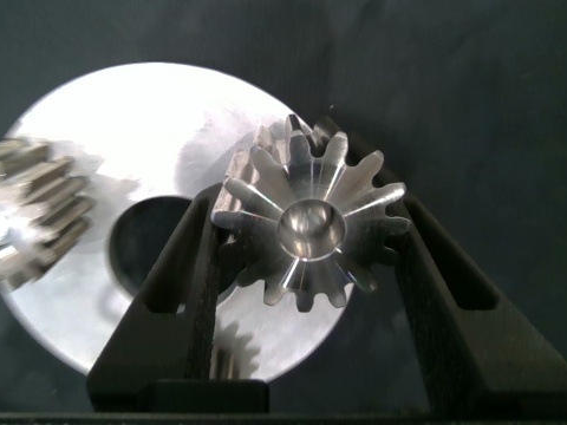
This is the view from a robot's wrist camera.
> Measure how far the point at [298, 56] and the larger gear at [310, 218] are from each other. Answer in centimeters.
6 centimeters.
> Taking 20 centimeters as the threshold, is the larger gear at [310, 218] beyond it from the camera?
No.
> Does the gap between the lens and the point at [124, 39] exceed 6 centimeters?
Yes.
> Guess how far the point at [512, 139] is from the lens. Answer in centimeters.
14 centimeters.
> distance camera the point at [298, 56]
Answer in centimeters.
12 centimeters.
